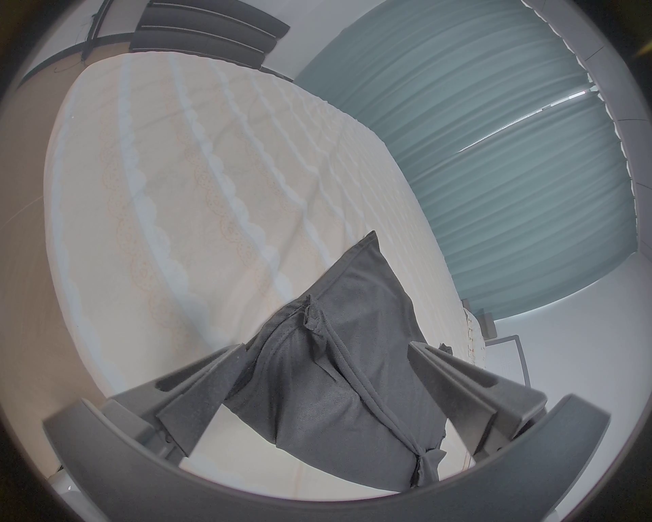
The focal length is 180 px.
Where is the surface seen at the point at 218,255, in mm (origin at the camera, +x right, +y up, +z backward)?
(-86, 5, -129)

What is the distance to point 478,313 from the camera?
1.486 metres

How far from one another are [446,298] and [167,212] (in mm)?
999

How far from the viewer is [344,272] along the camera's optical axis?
22.7cm

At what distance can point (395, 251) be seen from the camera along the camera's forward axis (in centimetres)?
41.0

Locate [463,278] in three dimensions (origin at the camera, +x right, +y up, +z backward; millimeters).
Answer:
(1342, -161, -1435)

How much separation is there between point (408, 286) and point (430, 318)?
16.4 cm

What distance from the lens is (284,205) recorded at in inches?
7.77

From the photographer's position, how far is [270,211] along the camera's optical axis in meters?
0.181

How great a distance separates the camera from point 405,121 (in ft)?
3.744

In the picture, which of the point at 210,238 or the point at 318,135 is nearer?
the point at 210,238

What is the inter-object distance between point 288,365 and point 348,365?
0.066 m

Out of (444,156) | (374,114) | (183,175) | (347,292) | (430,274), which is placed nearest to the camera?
(183,175)

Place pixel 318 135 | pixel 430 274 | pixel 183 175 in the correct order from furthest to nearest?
pixel 430 274 > pixel 318 135 > pixel 183 175

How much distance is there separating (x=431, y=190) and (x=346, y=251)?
4.820 ft

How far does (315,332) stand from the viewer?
0.509ft

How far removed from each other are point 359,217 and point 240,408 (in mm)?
320

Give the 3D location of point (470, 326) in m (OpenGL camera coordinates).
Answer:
(1.152, -0.516, -1.101)

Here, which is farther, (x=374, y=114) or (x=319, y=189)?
(x=374, y=114)

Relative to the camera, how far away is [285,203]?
0.200 meters

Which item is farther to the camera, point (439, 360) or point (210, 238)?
point (210, 238)

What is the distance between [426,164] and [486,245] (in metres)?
0.871

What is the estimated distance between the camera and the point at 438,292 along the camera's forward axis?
0.647 metres
